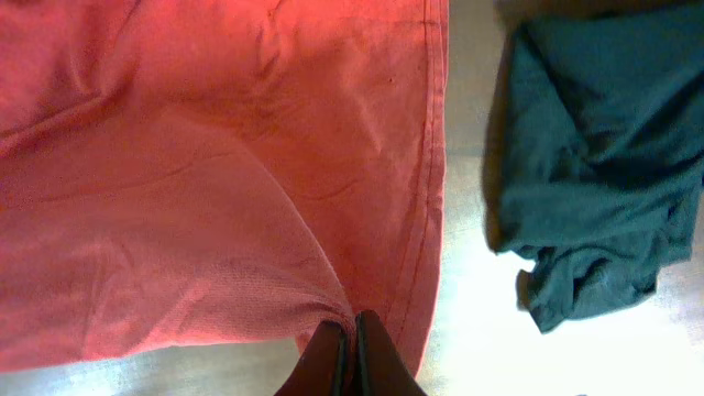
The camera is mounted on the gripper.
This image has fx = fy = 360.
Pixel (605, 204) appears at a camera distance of 322 millimetres.
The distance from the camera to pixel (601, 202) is 322 millimetres.
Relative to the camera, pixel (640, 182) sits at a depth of 317 millimetres.
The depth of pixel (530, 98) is 347 millimetres.
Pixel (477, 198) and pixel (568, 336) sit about 197 millimetres from each other.
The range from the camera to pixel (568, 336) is 409 millimetres.
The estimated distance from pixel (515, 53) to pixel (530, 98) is 49 millimetres.
